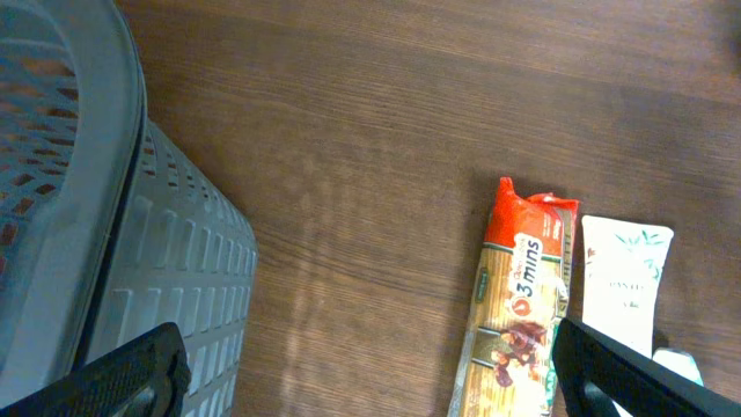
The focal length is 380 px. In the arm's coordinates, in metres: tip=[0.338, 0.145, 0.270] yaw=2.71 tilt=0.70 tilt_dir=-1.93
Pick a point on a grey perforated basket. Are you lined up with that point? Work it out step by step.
Grey perforated basket: pixel (86, 235)
Going straight down, the gripper lands at: (386, 312)
Error right in the picture ≈ -0.067 m
Error up in the picture ≈ 0.024 m
Picture right, in the arm's axes = (cos(yaw), sin(yaw)) = (cos(2.71), sin(2.71)) = (-0.908, 0.418)
Picture up, in the arm's axes = (-sin(yaw), cos(yaw)) = (-0.418, -0.908)
Move = error right × picture right + error up × picture up = -0.067 × (-0.908, 0.418) + 0.024 × (-0.418, -0.908) = (0.051, -0.050) m
Target = tip + move = (0.338, 0.145) + (0.051, -0.050) = (0.389, 0.095) m
Length of the move = √(0.051² + (-0.050)²) = 0.071 m
Lined up (within 0.02 m)? 0.071 ≥ 0.02, so no
